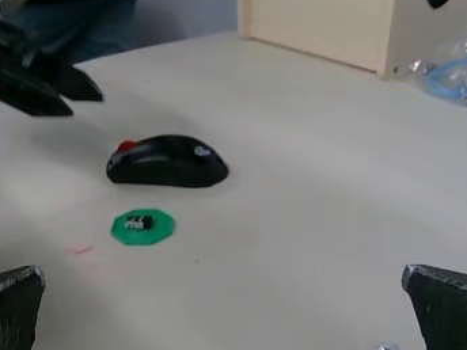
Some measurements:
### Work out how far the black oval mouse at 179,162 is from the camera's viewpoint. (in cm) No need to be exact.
Depth: 44cm.

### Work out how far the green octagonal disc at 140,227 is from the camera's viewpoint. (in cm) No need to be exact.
Depth: 39cm.

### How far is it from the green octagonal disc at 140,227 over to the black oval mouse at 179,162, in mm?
Looks like 82mm.

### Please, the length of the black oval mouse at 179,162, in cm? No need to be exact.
10cm, roughly.

